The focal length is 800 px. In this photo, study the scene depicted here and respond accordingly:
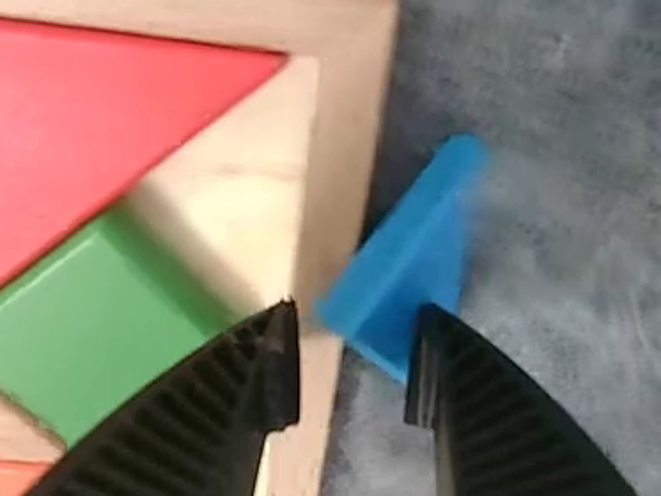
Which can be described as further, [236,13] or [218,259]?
[218,259]

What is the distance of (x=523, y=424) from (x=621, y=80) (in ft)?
0.171

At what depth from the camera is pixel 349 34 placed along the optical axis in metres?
0.109

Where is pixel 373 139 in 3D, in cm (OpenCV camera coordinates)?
(0.6, -1.6, 11.7)

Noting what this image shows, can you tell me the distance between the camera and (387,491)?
0.158 metres

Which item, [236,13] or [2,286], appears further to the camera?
[2,286]

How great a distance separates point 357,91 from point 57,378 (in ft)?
0.232

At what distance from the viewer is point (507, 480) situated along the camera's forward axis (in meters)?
0.092

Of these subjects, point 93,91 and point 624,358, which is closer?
point 93,91

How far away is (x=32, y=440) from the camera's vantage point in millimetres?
148

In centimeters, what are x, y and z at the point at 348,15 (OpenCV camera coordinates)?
(0.2, -3.2, 10.7)

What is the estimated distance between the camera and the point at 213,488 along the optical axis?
0.301 feet

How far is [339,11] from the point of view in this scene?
0.107m

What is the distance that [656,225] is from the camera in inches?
5.01

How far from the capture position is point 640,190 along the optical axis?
12.4 cm

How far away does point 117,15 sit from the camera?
10.8 cm

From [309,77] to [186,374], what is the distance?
0.046m

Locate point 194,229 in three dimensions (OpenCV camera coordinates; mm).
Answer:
(-22, -3, 132)

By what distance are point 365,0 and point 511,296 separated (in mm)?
56

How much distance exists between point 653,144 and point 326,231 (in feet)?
0.168

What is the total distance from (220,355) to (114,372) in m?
0.031
